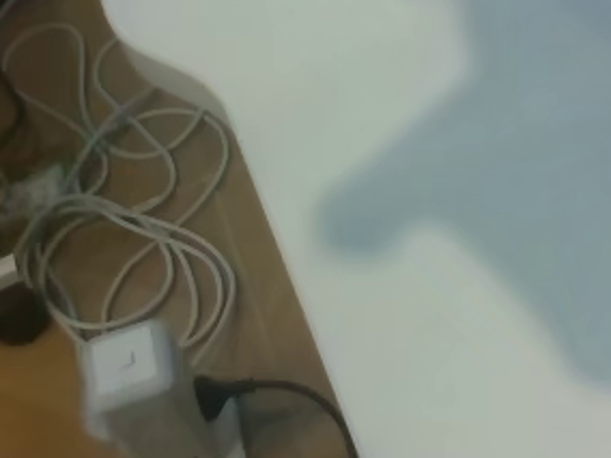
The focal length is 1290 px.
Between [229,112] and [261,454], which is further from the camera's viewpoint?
[261,454]

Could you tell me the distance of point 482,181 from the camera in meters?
0.353

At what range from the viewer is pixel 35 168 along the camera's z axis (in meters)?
1.488

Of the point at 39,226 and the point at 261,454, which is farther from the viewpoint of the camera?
the point at 39,226

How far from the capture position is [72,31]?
1634 millimetres

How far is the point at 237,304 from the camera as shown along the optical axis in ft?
4.160

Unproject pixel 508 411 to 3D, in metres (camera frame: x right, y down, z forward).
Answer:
(0.048, 0.043, 0.308)

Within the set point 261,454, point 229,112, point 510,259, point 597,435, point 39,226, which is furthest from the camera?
point 39,226

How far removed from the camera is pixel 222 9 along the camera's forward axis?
424mm

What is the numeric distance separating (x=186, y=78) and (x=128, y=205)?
39.58 inches

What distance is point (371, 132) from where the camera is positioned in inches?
14.71

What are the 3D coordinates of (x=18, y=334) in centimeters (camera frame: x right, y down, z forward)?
(-29.6, 10.9, 132.8)

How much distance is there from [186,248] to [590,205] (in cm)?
101.3

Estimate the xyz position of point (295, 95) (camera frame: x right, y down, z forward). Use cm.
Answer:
(-0.3, -4.0, 39.0)

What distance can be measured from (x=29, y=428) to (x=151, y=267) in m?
0.204

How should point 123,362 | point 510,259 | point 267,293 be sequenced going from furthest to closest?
point 267,293
point 123,362
point 510,259

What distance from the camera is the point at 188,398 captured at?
1.034 metres

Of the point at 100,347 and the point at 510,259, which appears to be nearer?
the point at 510,259

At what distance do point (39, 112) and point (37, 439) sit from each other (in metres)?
0.458

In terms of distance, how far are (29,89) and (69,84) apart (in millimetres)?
54

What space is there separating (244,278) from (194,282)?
53 mm

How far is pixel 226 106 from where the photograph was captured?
15.51 inches

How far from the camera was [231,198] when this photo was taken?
1360 mm
